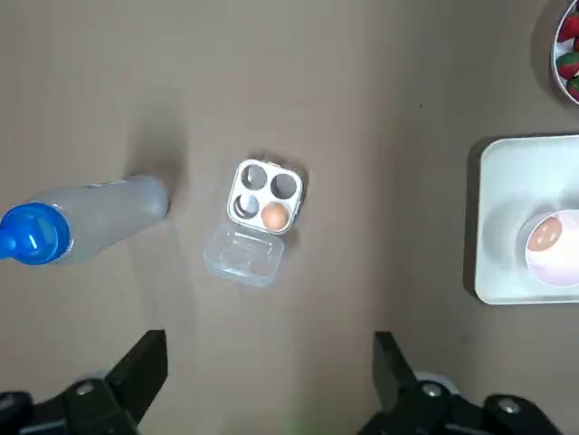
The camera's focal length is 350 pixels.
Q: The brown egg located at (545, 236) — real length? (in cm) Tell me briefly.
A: Probably 5.9 centimeters.
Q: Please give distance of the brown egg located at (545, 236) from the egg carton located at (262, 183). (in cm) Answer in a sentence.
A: The distance is about 43.6 centimeters.
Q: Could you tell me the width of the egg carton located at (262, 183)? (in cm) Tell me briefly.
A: Something like 10.8 centimeters.
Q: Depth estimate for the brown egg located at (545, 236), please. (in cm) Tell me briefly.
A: About 52.3 centimeters.
